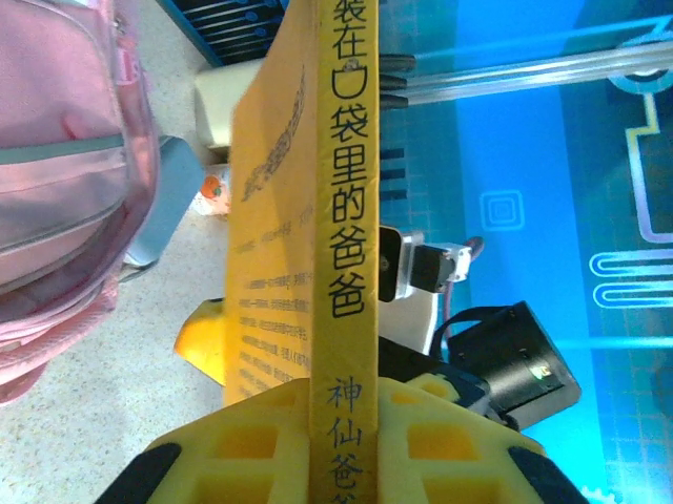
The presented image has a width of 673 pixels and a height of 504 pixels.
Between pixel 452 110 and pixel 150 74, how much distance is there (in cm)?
55.4

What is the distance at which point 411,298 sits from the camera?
0.23 meters

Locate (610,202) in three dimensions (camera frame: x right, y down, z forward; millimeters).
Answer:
(473, -85, 700)

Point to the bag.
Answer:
(63, 158)

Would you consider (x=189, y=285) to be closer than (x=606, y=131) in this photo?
Yes

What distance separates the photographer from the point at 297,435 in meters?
0.07

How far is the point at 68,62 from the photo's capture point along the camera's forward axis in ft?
0.95

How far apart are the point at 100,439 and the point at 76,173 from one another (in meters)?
0.27

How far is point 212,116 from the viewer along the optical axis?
0.62 metres

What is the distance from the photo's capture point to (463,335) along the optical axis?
273 millimetres

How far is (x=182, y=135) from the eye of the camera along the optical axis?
57.8cm

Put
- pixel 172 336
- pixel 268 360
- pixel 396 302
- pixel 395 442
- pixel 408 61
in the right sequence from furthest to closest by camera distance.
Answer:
pixel 408 61 → pixel 172 336 → pixel 396 302 → pixel 268 360 → pixel 395 442

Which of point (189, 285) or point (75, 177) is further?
point (189, 285)

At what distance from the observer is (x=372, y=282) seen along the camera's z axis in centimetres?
6.4

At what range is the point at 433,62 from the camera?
0.77 metres

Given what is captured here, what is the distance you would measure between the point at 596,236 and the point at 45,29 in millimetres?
781

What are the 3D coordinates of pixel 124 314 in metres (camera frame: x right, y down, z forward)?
(-0.232, 0.069, 0.445)

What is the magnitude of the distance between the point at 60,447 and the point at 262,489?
40.5 centimetres
